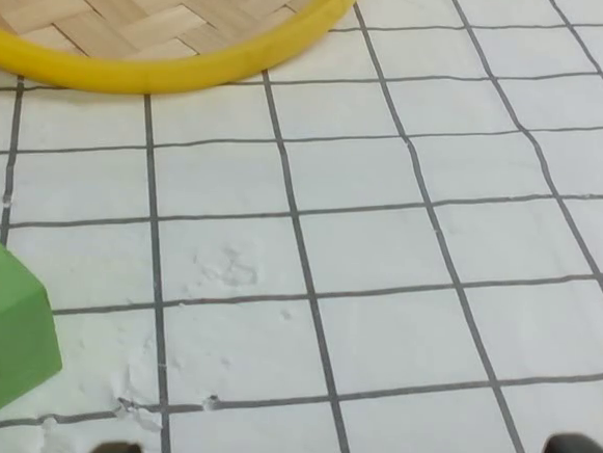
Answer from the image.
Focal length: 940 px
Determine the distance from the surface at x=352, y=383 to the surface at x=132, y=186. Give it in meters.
0.109
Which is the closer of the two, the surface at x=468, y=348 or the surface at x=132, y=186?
surface at x=468, y=348
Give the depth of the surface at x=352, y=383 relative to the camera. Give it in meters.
0.262
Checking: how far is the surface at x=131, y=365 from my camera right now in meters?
0.263
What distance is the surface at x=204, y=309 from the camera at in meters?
0.281
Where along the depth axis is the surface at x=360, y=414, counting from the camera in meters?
0.254
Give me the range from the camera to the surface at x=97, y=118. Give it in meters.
0.349
